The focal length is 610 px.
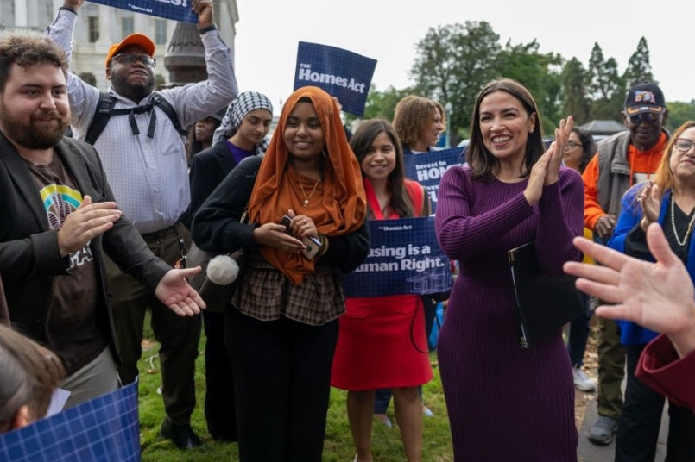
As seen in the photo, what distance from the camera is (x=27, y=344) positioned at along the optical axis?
1367 millimetres

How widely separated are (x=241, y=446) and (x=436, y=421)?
2.12 metres

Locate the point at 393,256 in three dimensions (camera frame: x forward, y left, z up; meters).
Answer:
(3.65, -0.28, -0.15)

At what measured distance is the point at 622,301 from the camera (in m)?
1.30

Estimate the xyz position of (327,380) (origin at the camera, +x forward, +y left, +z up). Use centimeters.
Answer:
(302, 10, -75)

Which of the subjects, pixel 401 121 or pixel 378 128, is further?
pixel 401 121

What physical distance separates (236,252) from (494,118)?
1.39 meters

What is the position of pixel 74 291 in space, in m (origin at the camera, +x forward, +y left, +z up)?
(2.48, 1.10, -0.25)

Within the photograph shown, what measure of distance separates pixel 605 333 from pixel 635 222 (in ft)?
4.10

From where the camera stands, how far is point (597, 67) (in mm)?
76981

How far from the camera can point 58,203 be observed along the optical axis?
2444mm

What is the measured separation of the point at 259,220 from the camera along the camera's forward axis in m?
2.94

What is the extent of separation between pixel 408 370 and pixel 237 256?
1344 mm

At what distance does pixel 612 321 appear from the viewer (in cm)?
429

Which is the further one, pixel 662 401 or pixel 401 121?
pixel 401 121

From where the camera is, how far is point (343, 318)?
3.68m

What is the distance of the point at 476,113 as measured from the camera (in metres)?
3.02

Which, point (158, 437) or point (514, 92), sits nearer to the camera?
point (514, 92)

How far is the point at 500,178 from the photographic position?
2929 mm

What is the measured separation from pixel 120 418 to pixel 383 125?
9.21 feet

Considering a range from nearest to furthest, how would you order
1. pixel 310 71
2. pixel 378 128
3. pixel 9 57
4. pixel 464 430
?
pixel 9 57
pixel 464 430
pixel 378 128
pixel 310 71

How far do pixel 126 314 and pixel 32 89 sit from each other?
168cm

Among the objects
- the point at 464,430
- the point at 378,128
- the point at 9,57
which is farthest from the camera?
the point at 378,128
